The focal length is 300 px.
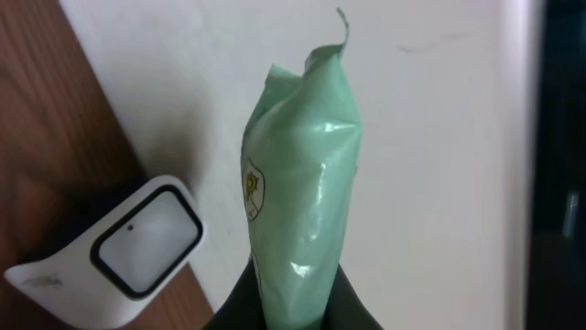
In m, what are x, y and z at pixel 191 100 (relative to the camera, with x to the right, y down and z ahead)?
(-0.097, -0.062, 0.292)

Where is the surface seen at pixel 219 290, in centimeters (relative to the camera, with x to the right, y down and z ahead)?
(-10.0, 17.8, 41.6)

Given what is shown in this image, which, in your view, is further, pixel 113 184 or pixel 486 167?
pixel 113 184

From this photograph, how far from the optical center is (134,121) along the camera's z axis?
1.068 feet

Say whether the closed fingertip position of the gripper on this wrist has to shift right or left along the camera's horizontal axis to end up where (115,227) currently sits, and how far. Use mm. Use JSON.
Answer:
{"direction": "left", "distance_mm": 139}

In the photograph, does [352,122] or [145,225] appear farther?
[145,225]

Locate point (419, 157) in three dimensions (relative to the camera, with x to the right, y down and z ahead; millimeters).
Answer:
(107, -5, 246)

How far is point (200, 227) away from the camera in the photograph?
0.986 feet

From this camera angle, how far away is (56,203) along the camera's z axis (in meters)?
0.26

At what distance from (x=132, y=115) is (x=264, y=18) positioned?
0.609 feet

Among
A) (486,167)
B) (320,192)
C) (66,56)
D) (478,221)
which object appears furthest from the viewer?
(66,56)

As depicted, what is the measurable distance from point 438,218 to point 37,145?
0.36 m

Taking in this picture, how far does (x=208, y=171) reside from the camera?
325 mm

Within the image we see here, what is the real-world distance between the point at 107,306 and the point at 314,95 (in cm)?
26.4

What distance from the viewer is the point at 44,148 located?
259mm

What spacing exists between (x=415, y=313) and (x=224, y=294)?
0.25 metres

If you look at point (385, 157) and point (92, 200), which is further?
point (92, 200)

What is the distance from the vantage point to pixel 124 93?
313 mm

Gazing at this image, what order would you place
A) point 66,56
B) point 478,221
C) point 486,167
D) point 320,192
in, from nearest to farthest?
point 320,192, point 486,167, point 478,221, point 66,56

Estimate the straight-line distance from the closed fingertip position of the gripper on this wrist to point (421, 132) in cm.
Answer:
18.7

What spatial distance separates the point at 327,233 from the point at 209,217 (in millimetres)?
314

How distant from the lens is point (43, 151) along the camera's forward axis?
258 mm

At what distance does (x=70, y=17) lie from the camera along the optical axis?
0.29 m

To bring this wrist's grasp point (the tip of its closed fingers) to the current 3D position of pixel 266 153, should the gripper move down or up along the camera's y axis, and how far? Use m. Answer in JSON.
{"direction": "up", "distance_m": 0.037}

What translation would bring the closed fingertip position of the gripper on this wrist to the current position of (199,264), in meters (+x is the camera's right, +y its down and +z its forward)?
(-0.124, 0.102, 0.308)

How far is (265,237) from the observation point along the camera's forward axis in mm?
64
